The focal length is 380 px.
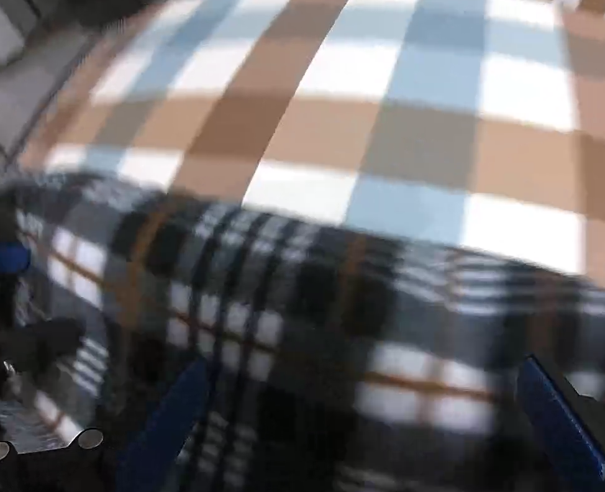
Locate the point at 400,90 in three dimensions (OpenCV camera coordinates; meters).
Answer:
(0.062, -0.103, 0.233)

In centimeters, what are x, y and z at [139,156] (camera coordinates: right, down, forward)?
(-13.2, -7.0, 28.3)

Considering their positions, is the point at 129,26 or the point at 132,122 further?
the point at 129,26

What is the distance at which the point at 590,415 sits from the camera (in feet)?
0.20

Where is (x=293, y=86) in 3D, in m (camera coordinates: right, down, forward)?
(-0.009, -0.114, 0.263)

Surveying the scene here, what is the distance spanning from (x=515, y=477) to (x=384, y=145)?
0.606 ft

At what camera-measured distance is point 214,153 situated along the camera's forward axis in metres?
0.26

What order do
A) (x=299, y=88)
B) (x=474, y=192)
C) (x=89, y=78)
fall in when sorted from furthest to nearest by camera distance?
1. (x=89, y=78)
2. (x=299, y=88)
3. (x=474, y=192)

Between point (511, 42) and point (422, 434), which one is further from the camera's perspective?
point (511, 42)

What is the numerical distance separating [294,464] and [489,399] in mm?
75

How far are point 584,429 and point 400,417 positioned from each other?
0.07 metres

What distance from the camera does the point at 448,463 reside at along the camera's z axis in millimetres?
110

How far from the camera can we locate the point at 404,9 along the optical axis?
27.2 cm

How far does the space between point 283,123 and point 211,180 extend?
6.1cm

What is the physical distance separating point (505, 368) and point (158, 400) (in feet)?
0.36

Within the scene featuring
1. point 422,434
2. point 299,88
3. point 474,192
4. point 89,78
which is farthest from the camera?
point 89,78

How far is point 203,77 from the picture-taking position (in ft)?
0.99

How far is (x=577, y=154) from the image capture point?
0.583 feet

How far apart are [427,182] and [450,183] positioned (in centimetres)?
1.3

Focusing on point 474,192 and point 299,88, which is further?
point 299,88

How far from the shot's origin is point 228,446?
0.453 feet

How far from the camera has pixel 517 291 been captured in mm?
125

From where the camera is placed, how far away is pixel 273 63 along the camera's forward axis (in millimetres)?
282
